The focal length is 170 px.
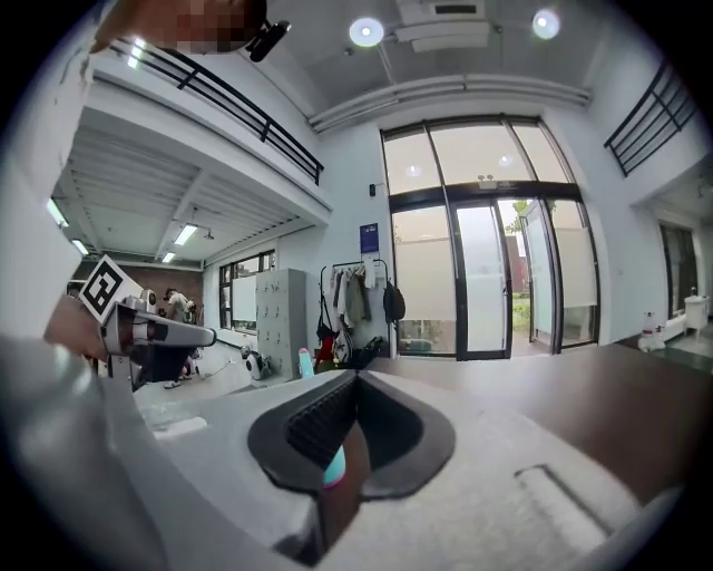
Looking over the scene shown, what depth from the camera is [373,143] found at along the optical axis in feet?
8.359

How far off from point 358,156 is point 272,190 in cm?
184.8

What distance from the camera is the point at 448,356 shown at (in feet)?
7.379

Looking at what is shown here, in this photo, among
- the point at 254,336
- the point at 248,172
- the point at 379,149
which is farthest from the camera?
the point at 254,336

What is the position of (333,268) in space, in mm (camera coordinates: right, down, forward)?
(-384, -254, 2430)

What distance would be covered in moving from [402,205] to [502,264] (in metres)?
1.780

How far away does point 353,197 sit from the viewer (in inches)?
102.82

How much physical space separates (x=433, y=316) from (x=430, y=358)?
0.657m

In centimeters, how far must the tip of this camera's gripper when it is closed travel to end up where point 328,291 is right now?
236.1

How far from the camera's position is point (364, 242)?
2.495 m

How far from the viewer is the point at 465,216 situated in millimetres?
2224

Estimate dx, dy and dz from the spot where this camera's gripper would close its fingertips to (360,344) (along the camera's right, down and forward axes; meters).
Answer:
(0.013, 0.818, 2.329)

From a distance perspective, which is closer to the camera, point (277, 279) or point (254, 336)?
point (277, 279)

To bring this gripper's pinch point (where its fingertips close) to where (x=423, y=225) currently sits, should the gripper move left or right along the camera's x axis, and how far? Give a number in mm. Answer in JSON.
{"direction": "right", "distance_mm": 1009}

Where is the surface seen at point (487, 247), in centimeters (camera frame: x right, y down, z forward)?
(186.1, -56.5, 209.6)

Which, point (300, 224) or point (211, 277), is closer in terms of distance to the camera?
point (300, 224)

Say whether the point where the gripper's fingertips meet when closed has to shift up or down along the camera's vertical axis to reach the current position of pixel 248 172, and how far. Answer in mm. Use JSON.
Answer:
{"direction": "up", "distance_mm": 1220}

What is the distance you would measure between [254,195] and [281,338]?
2251 millimetres

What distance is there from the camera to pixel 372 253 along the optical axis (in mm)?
2443

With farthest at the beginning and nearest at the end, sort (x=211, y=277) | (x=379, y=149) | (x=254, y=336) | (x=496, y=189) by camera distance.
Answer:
(x=211, y=277) → (x=254, y=336) → (x=379, y=149) → (x=496, y=189)

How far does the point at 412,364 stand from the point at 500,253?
2.397m

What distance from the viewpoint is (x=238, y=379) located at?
2161 mm

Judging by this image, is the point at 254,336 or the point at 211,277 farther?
the point at 211,277

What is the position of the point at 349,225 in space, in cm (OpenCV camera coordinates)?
(-17.2, -95.9, 261.4)

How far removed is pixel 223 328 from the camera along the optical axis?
4350mm

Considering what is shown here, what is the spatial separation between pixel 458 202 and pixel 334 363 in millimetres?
2958

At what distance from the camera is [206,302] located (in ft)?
15.444
